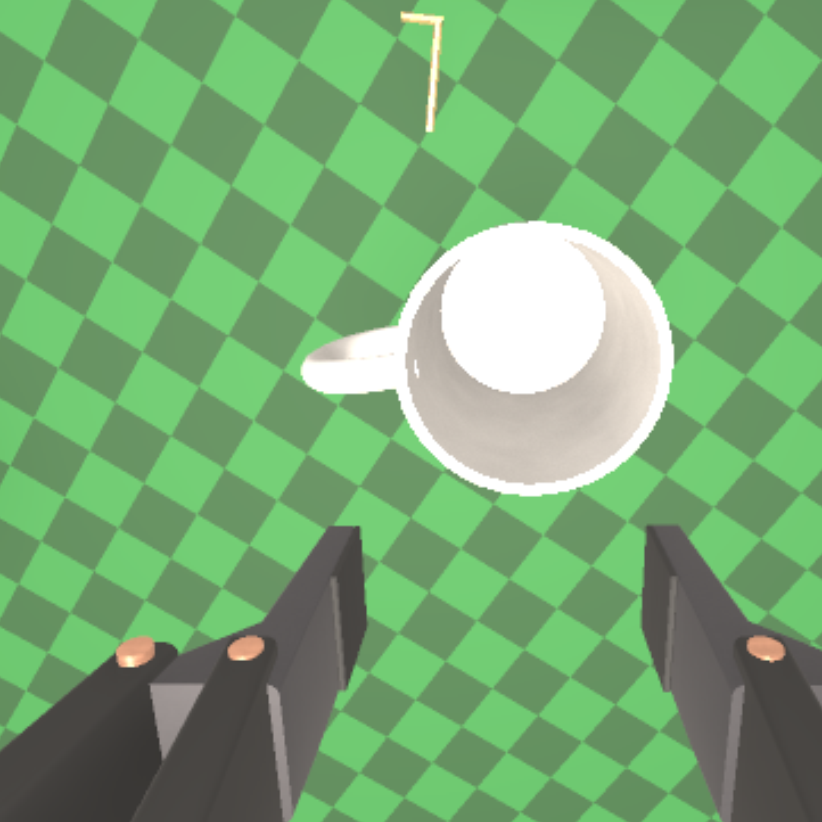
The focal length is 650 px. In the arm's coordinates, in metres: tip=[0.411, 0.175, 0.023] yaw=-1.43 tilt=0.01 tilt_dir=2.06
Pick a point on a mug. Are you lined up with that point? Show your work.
Mug: at (520, 358)
Going straight down, the gripper lands at: (503, 490)
Offset right in the image ≈ 0.006 m
Offset up in the image ≈ 0.016 m
Image right, in the arm's axes = (cos(yaw), sin(yaw)) = (cos(-1.43), sin(-1.43)) = (0.140, -0.990)
Image up, in the arm's axes = (-sin(yaw), cos(yaw)) = (0.990, 0.140)
Move = offset right * image right + offset up * image up = 0.006 * (0.140, -0.990) + 0.016 * (0.990, 0.140) = (0.017, -0.004) m
Target = tip + move = (0.411, 0.175) + (0.017, -0.004) = (0.428, 0.171) m
Distance to move = sqrt(0.017^2 + (-0.004)^2) = 0.017 m
Lined up (within 0.02 m)? 0.017 < 0.02, so yes
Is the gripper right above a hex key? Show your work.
Hex key: at (433, 60)
Going straight down, the gripper lands at: (503, 490)
Offset right in the image ≈ -0.026 m
Offset up in the image ≈ 0.126 m
Image right, in the arm's axes = (cos(yaw), sin(yaw)) = (cos(-1.43), sin(-1.43)) = (0.140, -0.990)
Image up, in the arm's axes = (-sin(yaw), cos(yaw)) = (0.990, 0.140)
Move = offset right * image right + offset up * image up = -0.026 * (0.140, -0.990) + 0.126 * (0.990, 0.140) = (0.121, 0.043) m
Target = tip + move = (0.411, 0.175) + (0.121, 0.043) = (0.532, 0.218) m
Distance to move = sqrt(0.121^2 + 0.043^2) = 0.128 m
Lined up (within 0.02 m)? 0.128 >= 0.02, so no
